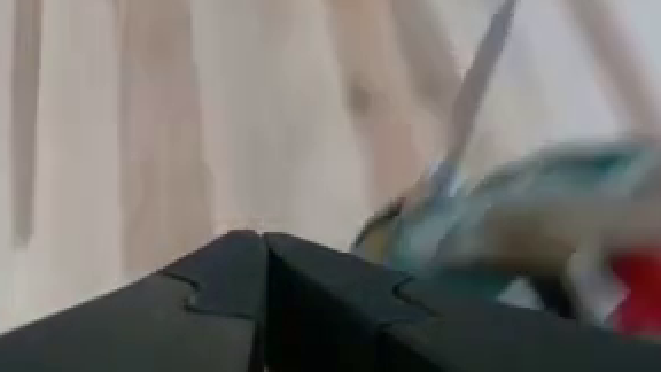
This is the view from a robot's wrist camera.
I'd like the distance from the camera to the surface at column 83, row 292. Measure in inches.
About 13.3 inches

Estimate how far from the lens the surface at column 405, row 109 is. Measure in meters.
About 0.455 meters

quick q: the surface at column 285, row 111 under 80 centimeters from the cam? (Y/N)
Y

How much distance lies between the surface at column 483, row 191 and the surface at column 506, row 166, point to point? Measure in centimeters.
About 15.8 centimeters

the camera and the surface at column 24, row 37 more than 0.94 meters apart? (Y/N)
N

